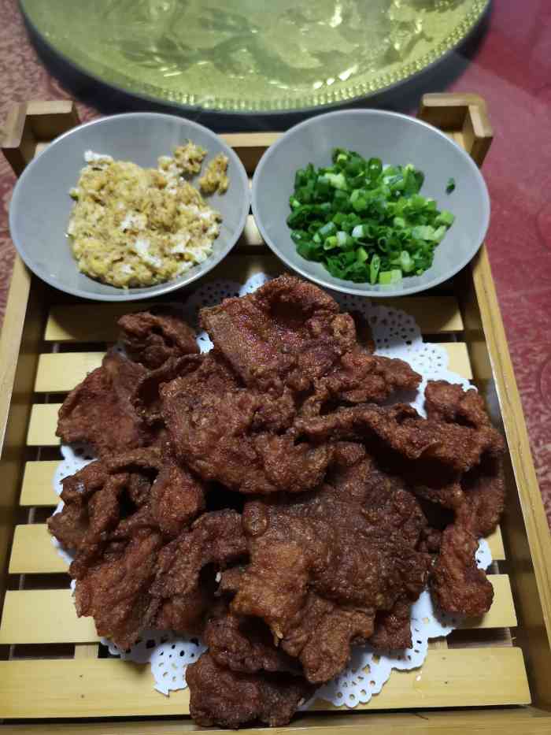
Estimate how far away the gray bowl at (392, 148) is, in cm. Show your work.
Opposite edges: (250, 203), (490, 203)
Real size ≈ 13.8 cm
Size in pixels = 490 - 250 = 240 px
Focal length ≈ 570 px
Distance from the camera = focal length × real size / size in pixels = 570 × 13.8 / 240 = 32.8 cm
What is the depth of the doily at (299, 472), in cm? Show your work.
Opposite edges: (49, 522), (492, 522)
Real size ≈ 23.1 cm
Size in pixels = 492 - 49 = 443 px
Distance from the camera = focal length × real size / size in pixels = 570 × 23.1 / 443 = 29.7 cm
